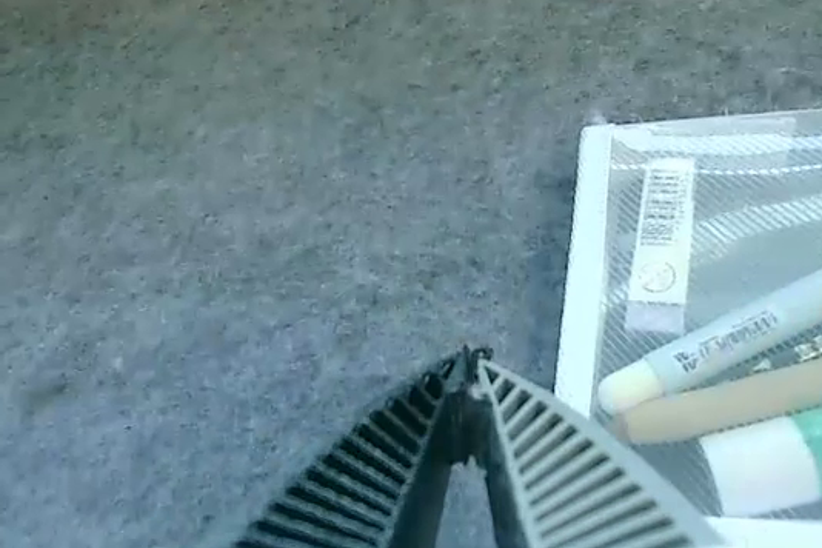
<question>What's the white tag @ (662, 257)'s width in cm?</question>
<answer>Approx. 1.8cm.</answer>
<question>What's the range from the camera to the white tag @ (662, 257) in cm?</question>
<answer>Approx. 20.6cm.</answer>
